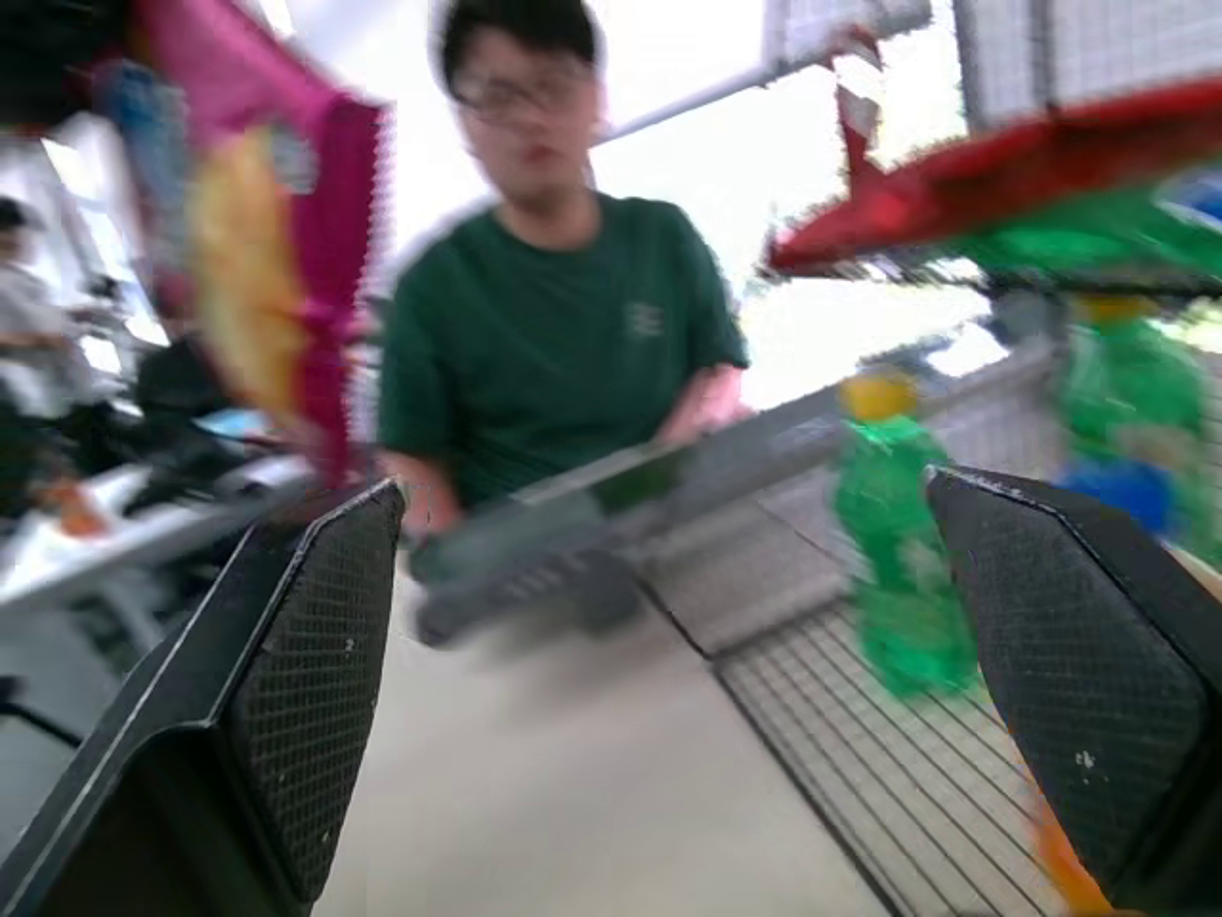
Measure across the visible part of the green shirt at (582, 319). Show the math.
Real size: about 42.7 cm
Opposite edges: (381, 398), (716, 268)
Size in pixels = sqrt((716 - 381)^2 + (398 - 268)^2) = 359 px
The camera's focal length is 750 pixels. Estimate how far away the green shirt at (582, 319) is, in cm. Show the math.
Distance = focal length * real size / size in pixels = 750 * 42.7 / 359 = 89.2 cm
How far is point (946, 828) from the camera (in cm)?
30.8
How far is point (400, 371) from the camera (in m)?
0.862
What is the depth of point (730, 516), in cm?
56.7
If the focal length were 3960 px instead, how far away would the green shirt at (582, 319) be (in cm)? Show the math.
Distance = focal length * real size / size in pixels = 3960 * 42.7 / 359 = 471.0 cm
